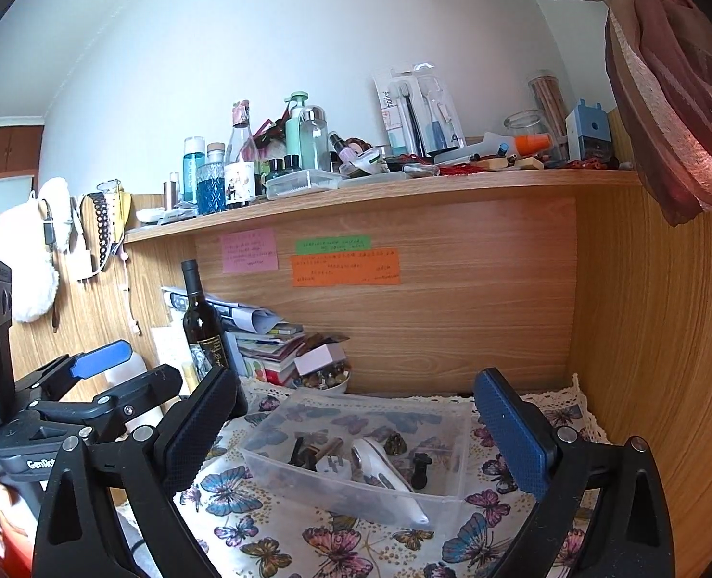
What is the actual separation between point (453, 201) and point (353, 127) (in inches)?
9.08

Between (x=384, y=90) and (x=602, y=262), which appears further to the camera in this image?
(x=384, y=90)

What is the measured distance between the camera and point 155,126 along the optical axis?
24.00 inches

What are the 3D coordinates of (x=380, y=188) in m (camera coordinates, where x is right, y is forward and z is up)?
(0.023, 0.268, 0.094)

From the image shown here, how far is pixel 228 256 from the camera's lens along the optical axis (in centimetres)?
60.0

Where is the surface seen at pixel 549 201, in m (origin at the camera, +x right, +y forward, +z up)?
(0.312, 0.391, 0.142)

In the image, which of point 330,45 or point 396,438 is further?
point 330,45

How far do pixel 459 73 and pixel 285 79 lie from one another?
0.343 m

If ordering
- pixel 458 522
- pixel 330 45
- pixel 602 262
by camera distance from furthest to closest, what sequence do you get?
pixel 330 45 → pixel 602 262 → pixel 458 522

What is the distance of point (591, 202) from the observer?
0.317 m

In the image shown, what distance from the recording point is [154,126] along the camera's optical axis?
611 millimetres

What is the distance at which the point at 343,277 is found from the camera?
0.534 meters

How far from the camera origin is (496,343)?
0.473 m

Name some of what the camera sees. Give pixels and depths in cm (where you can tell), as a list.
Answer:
- white plug (334, 467): 31.1 cm
- cluttered shelf (409, 184): 25.9 cm
- pine cone (397, 442): 36.2 cm
- dark wine bottle (201, 323): 43.0 cm
- clear plastic bin (453, 453)
- butterfly cloth (275, 549)

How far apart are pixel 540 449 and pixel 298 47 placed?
2.310ft

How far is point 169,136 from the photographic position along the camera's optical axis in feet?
1.973

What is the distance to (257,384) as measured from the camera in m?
0.495

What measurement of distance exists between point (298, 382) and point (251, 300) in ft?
0.702
